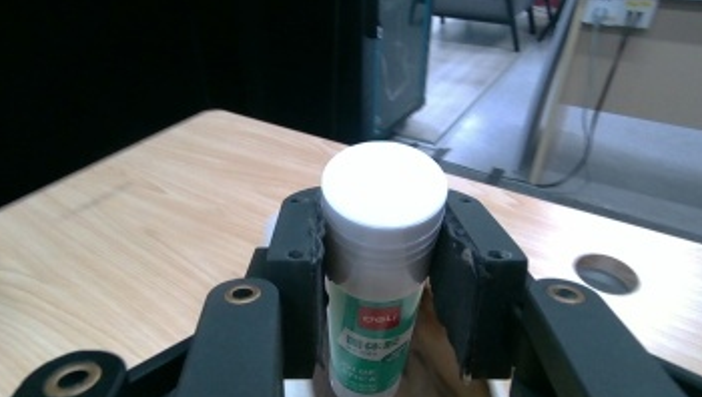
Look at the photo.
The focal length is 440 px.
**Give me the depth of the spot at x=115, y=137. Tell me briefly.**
Roughly 46.5 inches from the viewpoint.

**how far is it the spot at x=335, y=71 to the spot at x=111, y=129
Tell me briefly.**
The distance is about 27.2 inches.

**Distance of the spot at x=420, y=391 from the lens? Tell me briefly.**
Roughly 9.1 inches from the viewpoint.

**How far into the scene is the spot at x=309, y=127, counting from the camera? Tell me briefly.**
Approximately 60.7 inches.

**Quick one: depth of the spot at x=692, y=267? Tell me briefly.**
About 14.7 inches from the camera.

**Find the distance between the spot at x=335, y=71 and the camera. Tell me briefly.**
That's 55.9 inches.

